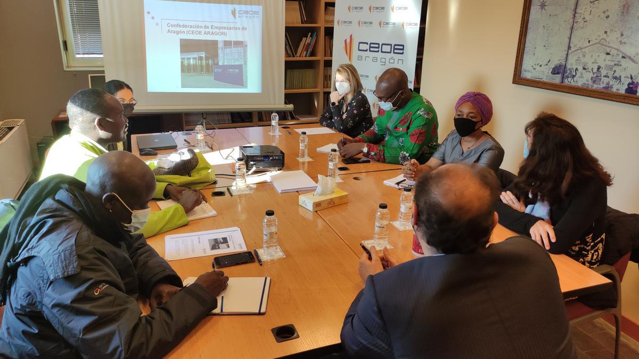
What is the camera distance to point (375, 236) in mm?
1961

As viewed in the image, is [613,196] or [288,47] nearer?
[613,196]

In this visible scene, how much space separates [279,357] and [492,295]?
2.05 feet

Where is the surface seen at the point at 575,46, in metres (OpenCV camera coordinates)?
(1.78, -0.92, 2.91)

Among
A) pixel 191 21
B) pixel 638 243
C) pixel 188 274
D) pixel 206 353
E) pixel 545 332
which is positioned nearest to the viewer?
pixel 545 332

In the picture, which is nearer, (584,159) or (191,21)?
(584,159)

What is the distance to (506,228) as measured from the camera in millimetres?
2096

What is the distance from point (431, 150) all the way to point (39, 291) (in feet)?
9.33

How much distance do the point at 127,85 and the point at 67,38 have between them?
2.06 metres

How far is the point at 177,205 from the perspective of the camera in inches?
81.8

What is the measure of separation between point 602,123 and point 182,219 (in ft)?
8.90

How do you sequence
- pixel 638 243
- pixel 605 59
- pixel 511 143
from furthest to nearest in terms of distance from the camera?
pixel 511 143 > pixel 605 59 > pixel 638 243

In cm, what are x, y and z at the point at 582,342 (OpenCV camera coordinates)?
(164, 101, 261)

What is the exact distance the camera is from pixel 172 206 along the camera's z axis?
7.04 feet

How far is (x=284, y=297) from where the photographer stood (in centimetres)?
152

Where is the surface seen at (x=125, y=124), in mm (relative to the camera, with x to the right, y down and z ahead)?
(-1118, -320, 2428)

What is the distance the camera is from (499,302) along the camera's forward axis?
1014 mm

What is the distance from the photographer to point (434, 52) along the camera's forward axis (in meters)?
4.41

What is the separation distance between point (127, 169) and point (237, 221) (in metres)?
0.88

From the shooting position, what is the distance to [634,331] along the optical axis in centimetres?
262

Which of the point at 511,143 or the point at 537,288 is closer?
the point at 537,288

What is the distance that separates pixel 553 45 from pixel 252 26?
331 cm

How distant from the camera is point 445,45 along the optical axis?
4.23m
